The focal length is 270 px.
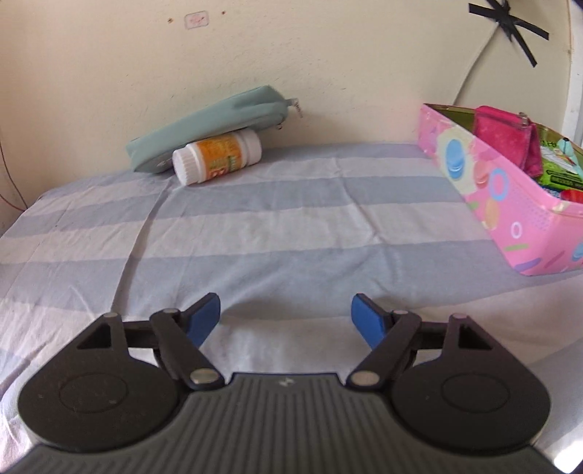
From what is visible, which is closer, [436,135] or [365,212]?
[365,212]

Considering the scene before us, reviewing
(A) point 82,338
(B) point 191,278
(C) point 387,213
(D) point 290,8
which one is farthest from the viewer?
(D) point 290,8

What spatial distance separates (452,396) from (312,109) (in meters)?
0.388

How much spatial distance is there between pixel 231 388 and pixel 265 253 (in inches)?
6.06

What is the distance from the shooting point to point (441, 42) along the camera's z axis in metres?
0.282

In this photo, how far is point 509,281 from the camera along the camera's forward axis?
156mm

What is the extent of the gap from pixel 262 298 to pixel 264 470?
5.59 inches

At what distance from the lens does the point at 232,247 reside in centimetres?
21.9

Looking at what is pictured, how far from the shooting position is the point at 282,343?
0.149m

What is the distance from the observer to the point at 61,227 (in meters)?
0.281

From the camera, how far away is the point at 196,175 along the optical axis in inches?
11.85

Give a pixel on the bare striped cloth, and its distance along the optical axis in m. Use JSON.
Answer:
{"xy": [277, 226], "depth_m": 0.235}

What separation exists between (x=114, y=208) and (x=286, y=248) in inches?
9.31

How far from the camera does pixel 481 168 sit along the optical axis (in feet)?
0.669

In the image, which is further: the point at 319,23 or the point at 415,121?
the point at 415,121

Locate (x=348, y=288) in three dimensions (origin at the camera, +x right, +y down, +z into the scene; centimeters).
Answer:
(4.2, 3.4, 17.5)

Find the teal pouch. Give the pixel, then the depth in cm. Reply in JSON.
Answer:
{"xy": [211, 126], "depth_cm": 29.0}

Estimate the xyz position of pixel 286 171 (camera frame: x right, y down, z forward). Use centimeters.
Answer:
(0.2, -7.9, 32.3)

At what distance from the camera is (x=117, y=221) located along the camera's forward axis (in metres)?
0.271
